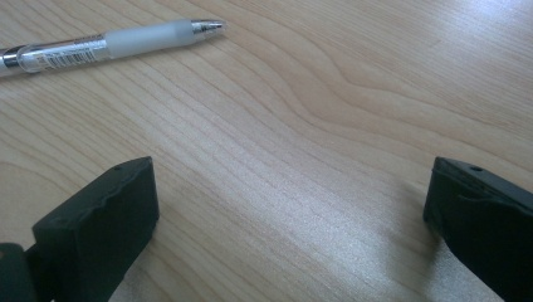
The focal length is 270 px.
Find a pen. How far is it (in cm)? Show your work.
Pixel: (32, 58)
Edge pixels: (110, 32), (114, 58)
Apparent size = √((114 − 110)² + (58 − 32)²) = 26 px
Real size ≈ 1.1 cm
Depth = focal length × real size / apparent size = 270 × 1.1 / 26 = 11.4 cm
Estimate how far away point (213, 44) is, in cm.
13.3
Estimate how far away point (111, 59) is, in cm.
12.9
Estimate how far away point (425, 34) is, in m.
0.136
